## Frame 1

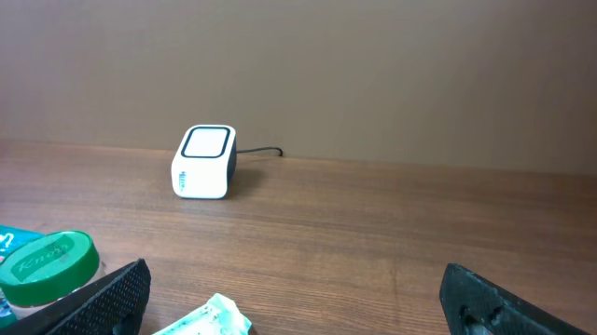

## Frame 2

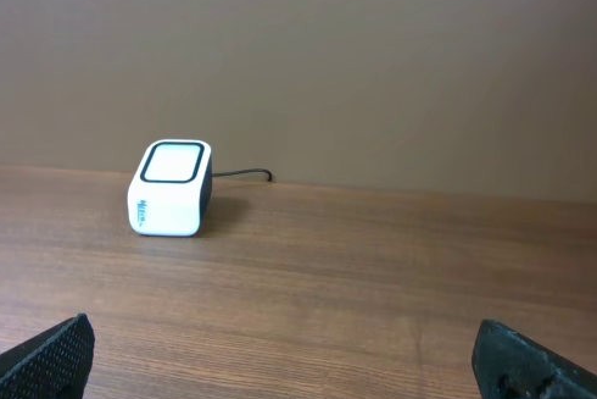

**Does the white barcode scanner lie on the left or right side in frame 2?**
left

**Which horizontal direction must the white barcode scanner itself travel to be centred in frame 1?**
right

